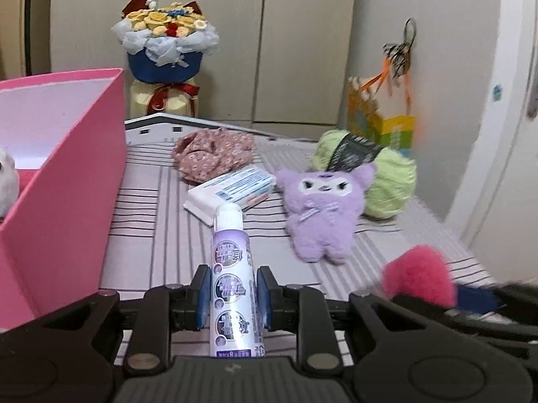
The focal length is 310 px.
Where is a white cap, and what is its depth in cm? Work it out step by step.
Pixel: (228, 217)
Edges: (214, 217), (242, 216)
Apparent size = √((242 - 214)² + (217 - 216)²) = 28 px
Real size ≈ 1.6 cm
Depth = focal length × real size / apparent size = 310 × 1.6 / 28 = 17.7 cm
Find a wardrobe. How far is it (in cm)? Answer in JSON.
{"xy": [279, 8], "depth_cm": 88.5}
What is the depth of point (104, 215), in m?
0.226
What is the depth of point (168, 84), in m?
0.768
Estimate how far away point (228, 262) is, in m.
0.152
